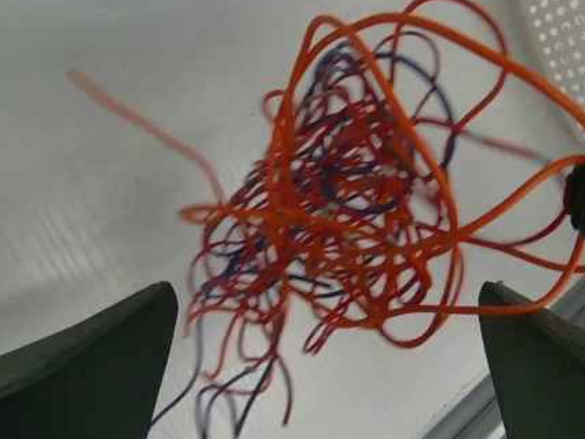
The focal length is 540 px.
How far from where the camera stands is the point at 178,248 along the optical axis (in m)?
0.281

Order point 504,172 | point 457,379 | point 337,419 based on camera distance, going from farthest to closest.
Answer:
1. point 504,172
2. point 457,379
3. point 337,419

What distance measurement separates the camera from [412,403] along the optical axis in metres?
0.339

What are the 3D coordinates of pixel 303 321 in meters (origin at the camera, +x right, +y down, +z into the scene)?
(0.007, 0.059, 0.310)

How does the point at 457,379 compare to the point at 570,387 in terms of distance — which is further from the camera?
the point at 457,379

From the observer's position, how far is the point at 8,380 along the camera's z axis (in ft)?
0.275

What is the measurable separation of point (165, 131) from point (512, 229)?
0.856 feet

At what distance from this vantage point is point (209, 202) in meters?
0.291

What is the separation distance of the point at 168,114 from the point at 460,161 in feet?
0.672

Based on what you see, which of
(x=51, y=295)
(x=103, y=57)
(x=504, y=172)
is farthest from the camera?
(x=504, y=172)

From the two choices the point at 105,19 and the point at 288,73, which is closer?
the point at 105,19

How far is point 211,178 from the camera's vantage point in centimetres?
29.3

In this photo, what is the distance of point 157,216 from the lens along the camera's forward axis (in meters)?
0.278

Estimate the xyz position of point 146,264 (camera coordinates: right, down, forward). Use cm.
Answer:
(-7.2, 2.3, 27.3)

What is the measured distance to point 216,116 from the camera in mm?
298

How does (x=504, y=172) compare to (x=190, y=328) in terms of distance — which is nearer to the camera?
(x=190, y=328)

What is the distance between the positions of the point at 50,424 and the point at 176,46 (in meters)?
0.240

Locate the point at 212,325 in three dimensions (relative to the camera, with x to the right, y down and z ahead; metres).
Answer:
(-0.042, 0.056, 0.286)

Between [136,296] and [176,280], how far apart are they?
147 mm

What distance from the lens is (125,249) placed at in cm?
26.9

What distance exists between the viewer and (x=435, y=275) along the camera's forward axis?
35.7 cm

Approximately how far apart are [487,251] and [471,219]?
0.027m

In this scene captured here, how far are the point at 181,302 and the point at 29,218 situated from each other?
0.080 m
